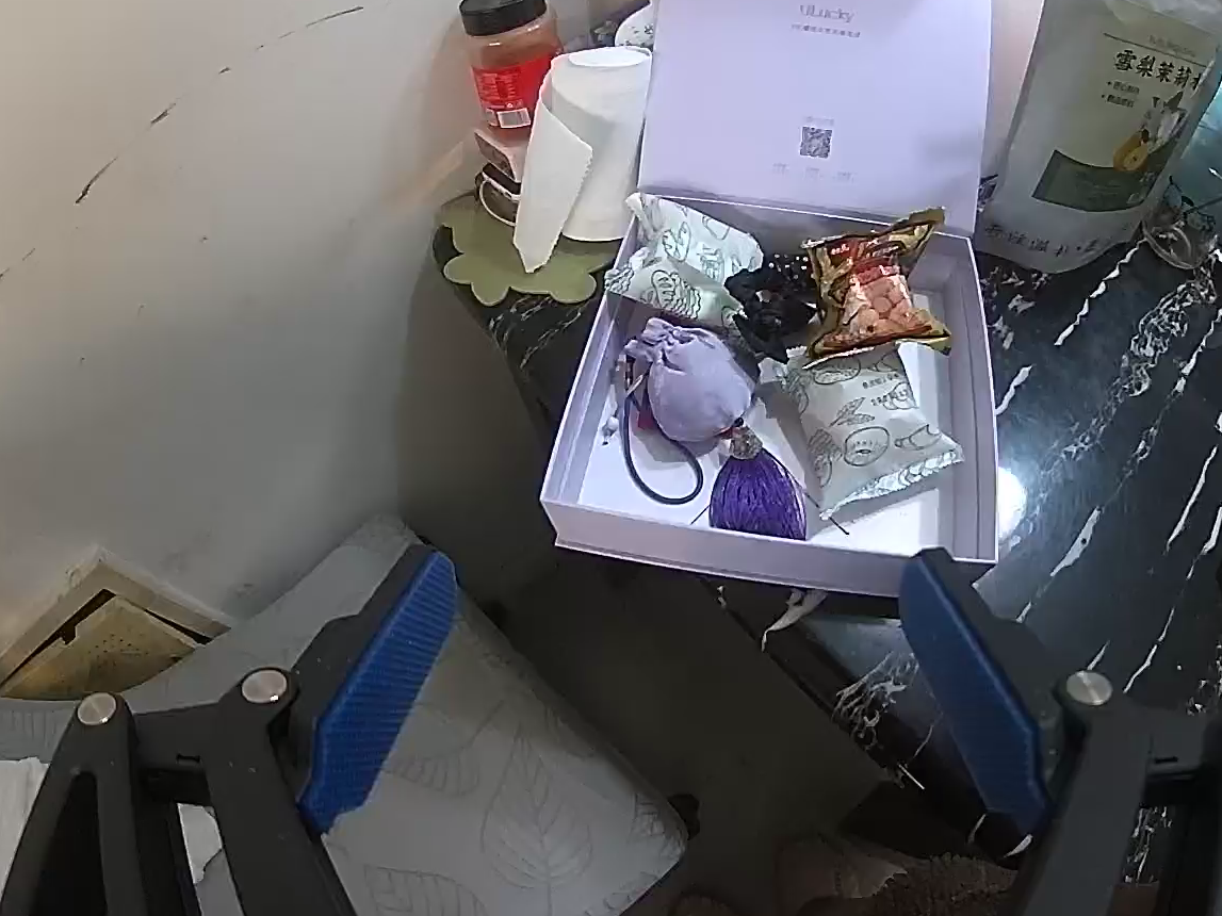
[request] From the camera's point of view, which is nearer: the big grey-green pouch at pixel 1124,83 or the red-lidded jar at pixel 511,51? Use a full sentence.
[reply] Of the big grey-green pouch at pixel 1124,83 and the red-lidded jar at pixel 511,51, the lower depth value goes to the big grey-green pouch.
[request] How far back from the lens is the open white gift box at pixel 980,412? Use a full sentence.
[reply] The camera is separated from the open white gift box at pixel 980,412 by 36.4cm.
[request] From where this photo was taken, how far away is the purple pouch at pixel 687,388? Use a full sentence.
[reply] In camera coordinates, the purple pouch at pixel 687,388 has a depth of 38.4cm.
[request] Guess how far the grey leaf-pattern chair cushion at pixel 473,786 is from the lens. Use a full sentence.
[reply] In this image, the depth of the grey leaf-pattern chair cushion at pixel 473,786 is roughly 47.5cm.
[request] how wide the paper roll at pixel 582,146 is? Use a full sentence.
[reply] The breadth of the paper roll at pixel 582,146 is about 7.7cm.
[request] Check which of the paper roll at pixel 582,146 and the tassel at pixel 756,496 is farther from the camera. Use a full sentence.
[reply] From the camera's viewpoint, the farther of the paper roll at pixel 582,146 and the tassel at pixel 756,496 is the paper roll.
